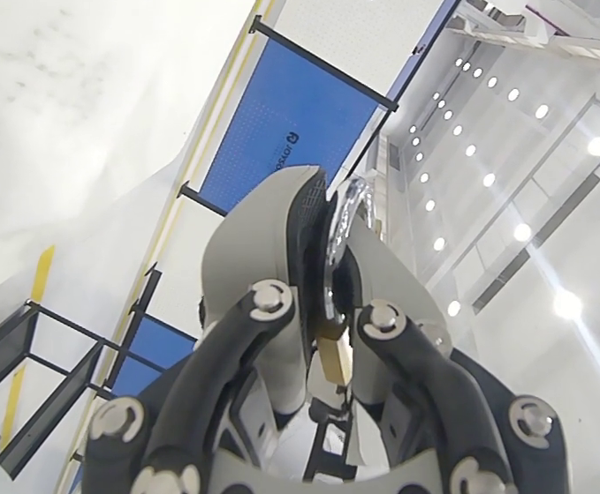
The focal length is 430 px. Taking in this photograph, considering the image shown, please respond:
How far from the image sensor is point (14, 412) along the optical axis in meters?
3.086

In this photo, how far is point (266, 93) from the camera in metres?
3.270

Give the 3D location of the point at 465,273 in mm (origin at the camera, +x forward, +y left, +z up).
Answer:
(9973, -3986, -659)

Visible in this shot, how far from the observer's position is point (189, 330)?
16.315 feet

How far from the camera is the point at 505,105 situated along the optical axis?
10512 millimetres

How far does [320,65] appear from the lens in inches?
120.39

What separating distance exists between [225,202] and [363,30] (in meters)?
1.906

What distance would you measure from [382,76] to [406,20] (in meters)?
0.417

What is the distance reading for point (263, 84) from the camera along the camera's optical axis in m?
3.236

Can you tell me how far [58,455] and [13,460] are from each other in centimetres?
339.8

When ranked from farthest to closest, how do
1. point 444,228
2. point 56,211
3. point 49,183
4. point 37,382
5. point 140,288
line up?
1. point 444,228
2. point 140,288
3. point 37,382
4. point 56,211
5. point 49,183

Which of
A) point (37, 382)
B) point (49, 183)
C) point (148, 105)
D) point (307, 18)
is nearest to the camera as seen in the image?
point (49, 183)

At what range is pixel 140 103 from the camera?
1.348 feet

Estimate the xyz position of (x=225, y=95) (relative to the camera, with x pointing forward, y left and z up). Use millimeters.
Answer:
(3340, 594, 1209)

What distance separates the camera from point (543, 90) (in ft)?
32.020

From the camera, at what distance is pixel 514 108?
33.700 feet

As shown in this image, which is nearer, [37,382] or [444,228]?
[37,382]

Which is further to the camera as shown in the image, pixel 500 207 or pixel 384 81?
pixel 500 207

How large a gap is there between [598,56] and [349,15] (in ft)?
29.151

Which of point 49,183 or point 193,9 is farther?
point 193,9

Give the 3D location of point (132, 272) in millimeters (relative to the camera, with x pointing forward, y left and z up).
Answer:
(4165, 1587, -236)

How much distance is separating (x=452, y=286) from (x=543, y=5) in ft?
23.078

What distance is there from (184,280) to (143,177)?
4.347 meters
